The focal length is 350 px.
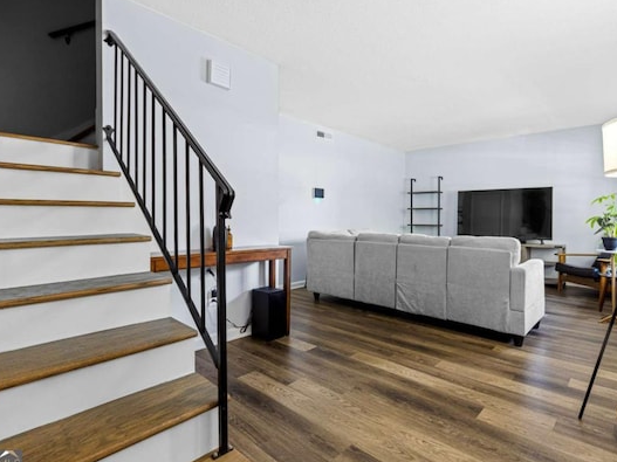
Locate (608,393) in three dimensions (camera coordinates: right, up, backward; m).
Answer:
(1.84, -1.00, -2.11)

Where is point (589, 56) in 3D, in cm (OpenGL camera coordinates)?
(259, 161, -312)

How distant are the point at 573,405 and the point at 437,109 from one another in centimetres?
394

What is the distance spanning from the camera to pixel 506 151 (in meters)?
6.34

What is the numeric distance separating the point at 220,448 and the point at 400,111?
4.68 metres

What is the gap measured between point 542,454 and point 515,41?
3.02 meters

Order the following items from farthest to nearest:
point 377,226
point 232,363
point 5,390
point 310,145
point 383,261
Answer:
1. point 377,226
2. point 310,145
3. point 383,261
4. point 232,363
5. point 5,390

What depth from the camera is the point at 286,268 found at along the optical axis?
3182 mm

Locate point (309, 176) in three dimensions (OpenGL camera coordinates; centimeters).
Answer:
(3, 88, -561)

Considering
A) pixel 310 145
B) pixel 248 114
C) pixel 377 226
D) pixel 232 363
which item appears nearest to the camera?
pixel 232 363

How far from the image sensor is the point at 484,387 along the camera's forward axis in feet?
7.24

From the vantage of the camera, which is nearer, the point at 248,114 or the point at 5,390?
the point at 5,390

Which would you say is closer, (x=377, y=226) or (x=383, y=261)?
(x=383, y=261)

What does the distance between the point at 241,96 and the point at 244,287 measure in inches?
67.9

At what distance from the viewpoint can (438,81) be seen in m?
3.83

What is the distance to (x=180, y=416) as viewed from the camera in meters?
1.31

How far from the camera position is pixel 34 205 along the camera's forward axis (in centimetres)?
181

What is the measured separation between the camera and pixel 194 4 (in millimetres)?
2567

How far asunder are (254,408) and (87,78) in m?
3.40

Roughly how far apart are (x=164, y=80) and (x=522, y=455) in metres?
3.24

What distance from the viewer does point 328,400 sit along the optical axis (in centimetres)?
207

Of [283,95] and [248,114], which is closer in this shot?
[248,114]

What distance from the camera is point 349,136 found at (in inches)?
250
